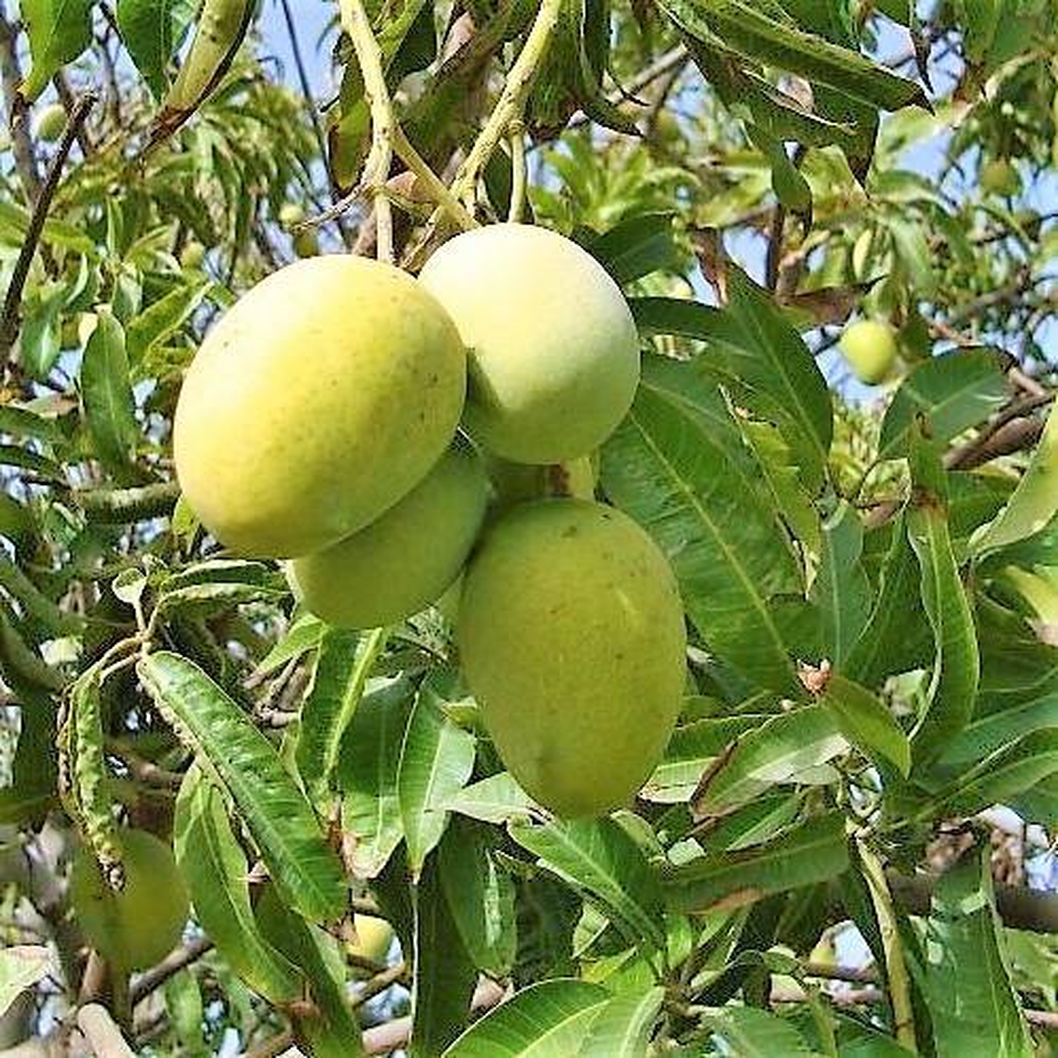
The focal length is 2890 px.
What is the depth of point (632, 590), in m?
0.924
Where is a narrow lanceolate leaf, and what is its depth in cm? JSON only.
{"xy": [704, 518], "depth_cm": 107.4}
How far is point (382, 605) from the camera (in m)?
0.928
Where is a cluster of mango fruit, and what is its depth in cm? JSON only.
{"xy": [454, 484], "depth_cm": 93.6}
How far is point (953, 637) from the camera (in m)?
1.041
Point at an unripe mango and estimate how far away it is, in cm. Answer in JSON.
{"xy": [573, 654], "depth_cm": 90.7}
